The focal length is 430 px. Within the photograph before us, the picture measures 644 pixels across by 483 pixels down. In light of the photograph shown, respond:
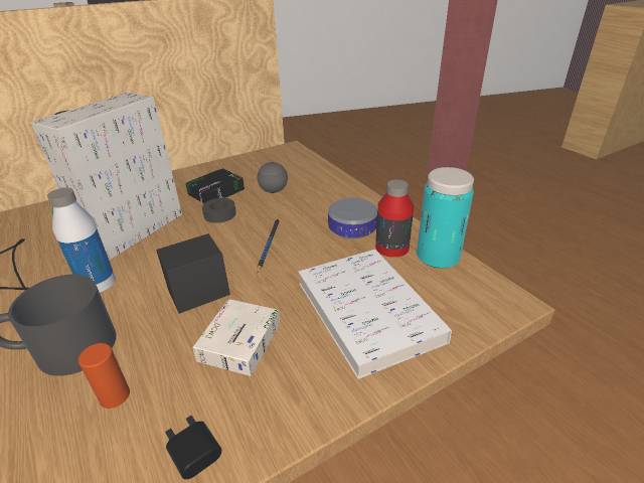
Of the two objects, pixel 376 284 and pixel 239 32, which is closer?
pixel 376 284

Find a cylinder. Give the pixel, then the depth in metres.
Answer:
(104,374), 0.432 metres

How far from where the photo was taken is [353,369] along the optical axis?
0.493 meters

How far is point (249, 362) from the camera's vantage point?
1.568ft

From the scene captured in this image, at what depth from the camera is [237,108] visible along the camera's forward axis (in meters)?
1.065

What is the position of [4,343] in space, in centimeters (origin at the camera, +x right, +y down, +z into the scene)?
(-37.1, 11.9, 50.1)

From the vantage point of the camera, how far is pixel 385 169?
8.423 feet

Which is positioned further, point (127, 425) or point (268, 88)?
point (268, 88)

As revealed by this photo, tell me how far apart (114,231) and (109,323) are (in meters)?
0.199

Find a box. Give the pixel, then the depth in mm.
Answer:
(193, 272), 556 mm

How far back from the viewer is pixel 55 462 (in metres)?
0.413

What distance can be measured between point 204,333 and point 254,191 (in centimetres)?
40.8

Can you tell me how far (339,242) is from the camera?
2.324 feet

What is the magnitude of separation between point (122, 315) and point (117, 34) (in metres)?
0.606

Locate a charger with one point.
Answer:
(192,448)

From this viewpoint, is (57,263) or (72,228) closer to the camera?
(72,228)

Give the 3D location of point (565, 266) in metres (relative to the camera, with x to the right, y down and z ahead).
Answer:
(1.004, 0.102, 1.770)

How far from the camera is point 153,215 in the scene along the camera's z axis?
2.408 feet

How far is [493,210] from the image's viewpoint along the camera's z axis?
2.146 metres

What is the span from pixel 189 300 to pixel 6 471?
25.0 centimetres
